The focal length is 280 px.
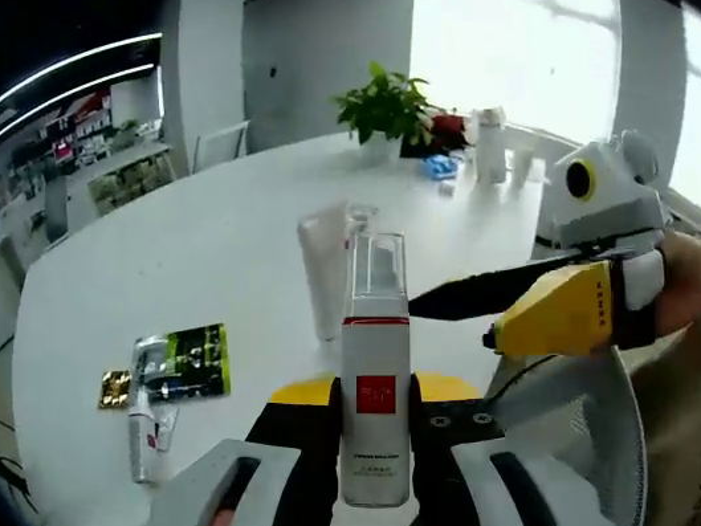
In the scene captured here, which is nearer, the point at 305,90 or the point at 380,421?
the point at 380,421

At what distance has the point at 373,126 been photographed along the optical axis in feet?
2.856

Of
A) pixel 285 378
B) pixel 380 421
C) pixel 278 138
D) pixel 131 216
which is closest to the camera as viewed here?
pixel 380 421

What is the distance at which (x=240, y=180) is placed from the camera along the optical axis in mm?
866

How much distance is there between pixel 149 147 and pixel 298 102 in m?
1.616

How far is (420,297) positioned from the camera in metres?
0.188

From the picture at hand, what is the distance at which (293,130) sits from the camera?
2.840 metres

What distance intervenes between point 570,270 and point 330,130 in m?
2.882

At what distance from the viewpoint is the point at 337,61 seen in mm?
2179

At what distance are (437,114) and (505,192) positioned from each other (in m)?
0.689

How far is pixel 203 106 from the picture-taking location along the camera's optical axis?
81.15 inches

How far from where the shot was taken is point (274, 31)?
2.264 metres

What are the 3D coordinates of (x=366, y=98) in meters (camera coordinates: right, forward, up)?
(0.051, 0.878, 0.585)

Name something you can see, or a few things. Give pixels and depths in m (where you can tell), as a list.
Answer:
- table (178, 249): 0.529 m
- small tube (139, 429)
- gold sachet (115, 391)
- potted plant (387, 104): 0.853 m
- green sachet (182, 362): 0.307 m

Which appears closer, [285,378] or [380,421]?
[380,421]

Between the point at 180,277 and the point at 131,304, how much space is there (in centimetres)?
11.4

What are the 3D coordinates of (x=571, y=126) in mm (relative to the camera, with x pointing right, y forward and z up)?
(1630, 1407, 1009)

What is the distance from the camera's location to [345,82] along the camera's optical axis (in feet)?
7.445
